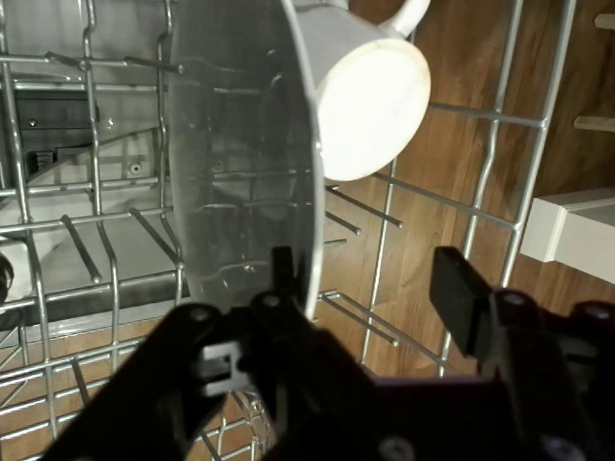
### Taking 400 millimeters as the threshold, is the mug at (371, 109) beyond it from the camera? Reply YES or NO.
NO

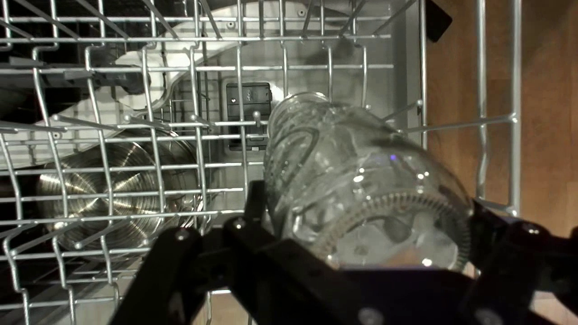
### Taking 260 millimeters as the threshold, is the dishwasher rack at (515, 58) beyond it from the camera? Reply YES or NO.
NO

